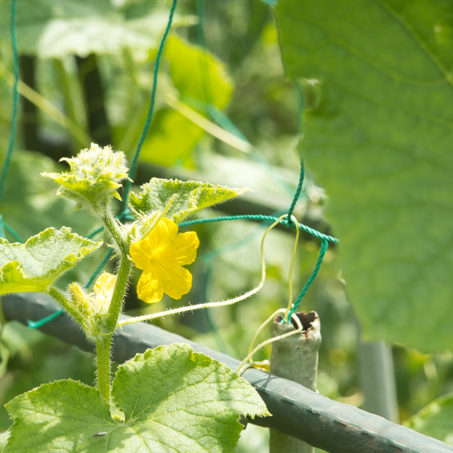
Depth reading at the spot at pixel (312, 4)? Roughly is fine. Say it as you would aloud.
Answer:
thirty-three centimetres
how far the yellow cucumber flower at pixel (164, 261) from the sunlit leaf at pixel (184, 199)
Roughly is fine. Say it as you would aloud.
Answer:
three centimetres
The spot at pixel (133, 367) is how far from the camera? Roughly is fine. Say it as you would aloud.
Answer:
thirty-eight centimetres
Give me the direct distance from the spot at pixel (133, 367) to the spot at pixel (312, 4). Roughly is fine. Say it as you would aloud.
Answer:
twenty centimetres
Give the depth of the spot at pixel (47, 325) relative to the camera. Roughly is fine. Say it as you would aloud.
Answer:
forty-eight centimetres
